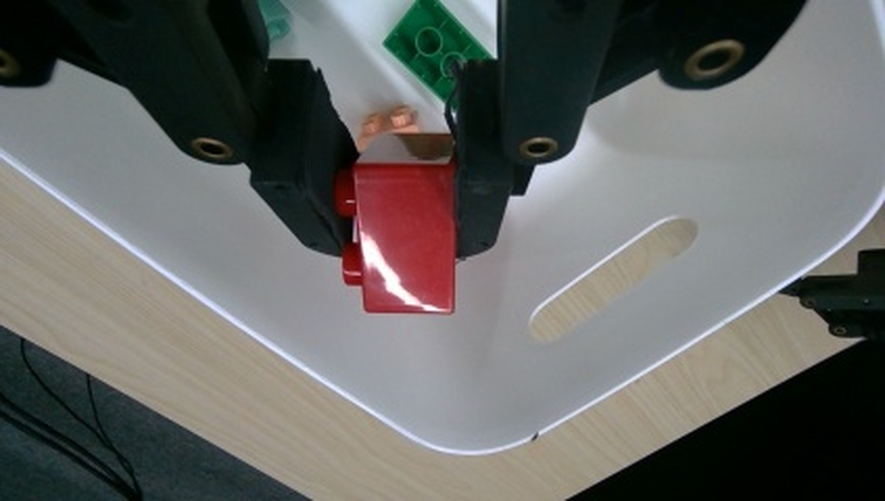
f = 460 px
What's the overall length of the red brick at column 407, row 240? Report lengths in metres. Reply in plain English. I make the red brick at column 407, row 240 about 0.040 metres.
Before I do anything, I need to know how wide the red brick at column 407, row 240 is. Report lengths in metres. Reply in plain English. The red brick at column 407, row 240: about 0.021 metres.
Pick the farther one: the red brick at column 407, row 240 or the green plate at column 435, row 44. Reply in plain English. That's the green plate.
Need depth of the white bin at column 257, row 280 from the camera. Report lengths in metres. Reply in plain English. The camera is 0.156 metres from the white bin at column 257, row 280.
